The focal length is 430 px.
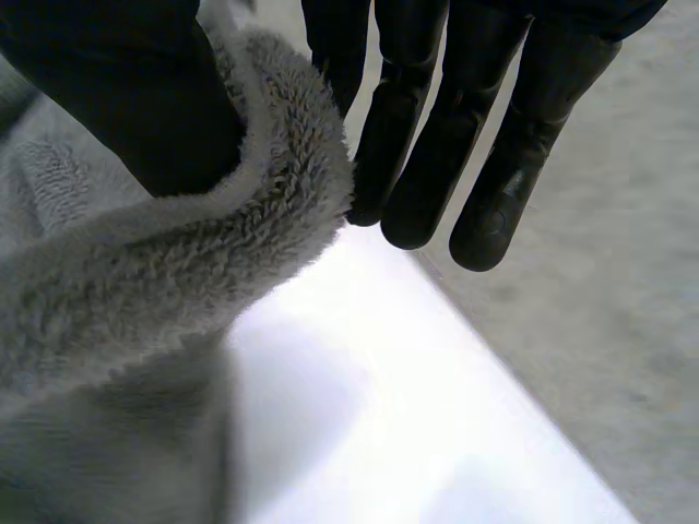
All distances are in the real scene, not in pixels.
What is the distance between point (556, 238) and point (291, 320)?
0.392 metres

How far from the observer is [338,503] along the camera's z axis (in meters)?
0.271

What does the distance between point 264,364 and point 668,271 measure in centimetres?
48.9

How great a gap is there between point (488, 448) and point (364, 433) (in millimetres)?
174

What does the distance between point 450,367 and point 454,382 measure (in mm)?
24

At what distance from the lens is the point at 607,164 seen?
534mm

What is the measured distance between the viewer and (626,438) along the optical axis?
21.42 inches

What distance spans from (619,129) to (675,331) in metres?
0.253

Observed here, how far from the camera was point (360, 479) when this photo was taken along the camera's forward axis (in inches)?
11.72

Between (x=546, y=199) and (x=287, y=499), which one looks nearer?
(x=287, y=499)

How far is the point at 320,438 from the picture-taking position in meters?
0.301

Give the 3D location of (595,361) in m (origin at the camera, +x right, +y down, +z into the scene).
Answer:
(0.326, 0.135, 0.556)

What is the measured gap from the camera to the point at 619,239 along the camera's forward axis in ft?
1.747

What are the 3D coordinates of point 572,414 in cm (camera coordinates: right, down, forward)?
(30.6, 21.0, 57.5)

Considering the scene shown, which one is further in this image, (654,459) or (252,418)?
(654,459)

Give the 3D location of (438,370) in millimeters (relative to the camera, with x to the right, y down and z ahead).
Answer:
(103, 124, 476)

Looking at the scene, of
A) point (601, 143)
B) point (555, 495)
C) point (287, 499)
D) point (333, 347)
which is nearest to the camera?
point (287, 499)

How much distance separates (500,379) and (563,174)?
284 millimetres

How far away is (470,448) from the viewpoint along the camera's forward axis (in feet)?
1.348

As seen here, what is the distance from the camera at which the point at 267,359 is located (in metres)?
0.321

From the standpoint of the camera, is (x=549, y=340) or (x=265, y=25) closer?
(x=549, y=340)

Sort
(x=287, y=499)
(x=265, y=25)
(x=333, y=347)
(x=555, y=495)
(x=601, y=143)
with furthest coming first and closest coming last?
(x=265, y=25)
(x=601, y=143)
(x=555, y=495)
(x=333, y=347)
(x=287, y=499)

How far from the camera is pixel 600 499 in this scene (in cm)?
51.7
